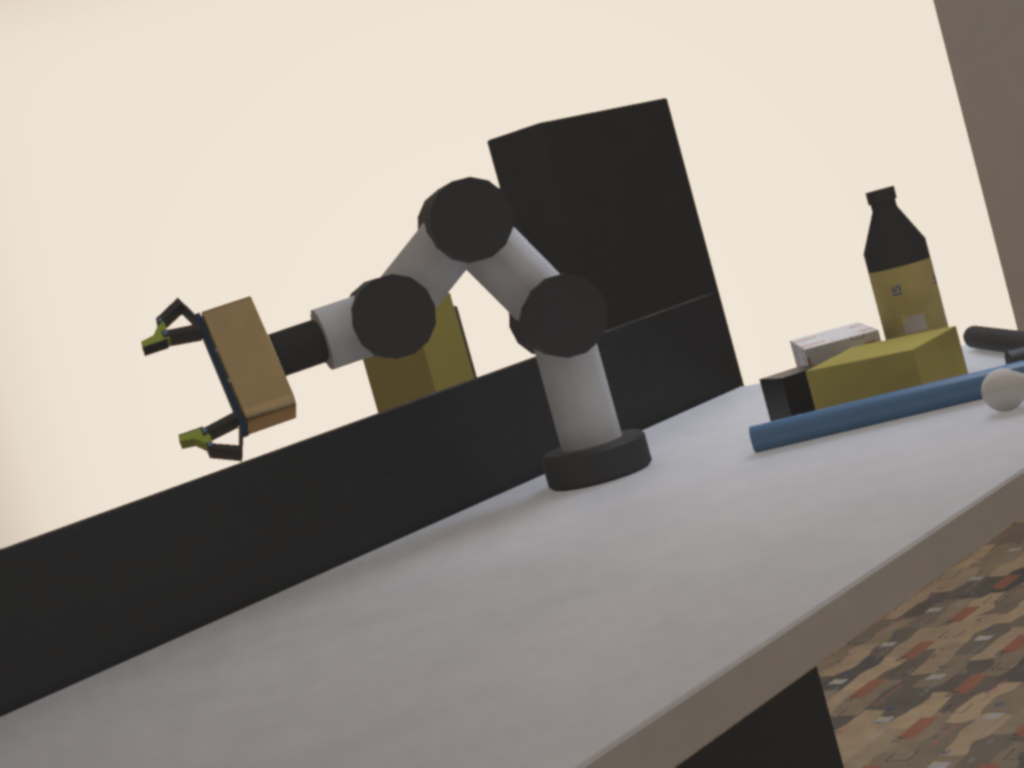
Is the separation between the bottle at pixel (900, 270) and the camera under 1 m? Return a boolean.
false

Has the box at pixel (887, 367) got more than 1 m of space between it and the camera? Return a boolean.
true

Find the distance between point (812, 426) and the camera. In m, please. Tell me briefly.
Somewhere near 1.59 m.

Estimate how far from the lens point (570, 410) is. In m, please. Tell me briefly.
Looks like 1.71 m.

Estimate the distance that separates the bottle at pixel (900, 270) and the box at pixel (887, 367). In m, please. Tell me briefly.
0.18 m

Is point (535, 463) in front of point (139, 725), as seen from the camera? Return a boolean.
false

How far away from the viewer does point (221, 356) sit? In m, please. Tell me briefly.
Roughly 1.66 m.

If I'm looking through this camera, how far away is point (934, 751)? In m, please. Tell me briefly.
Looks like 2.67 m.

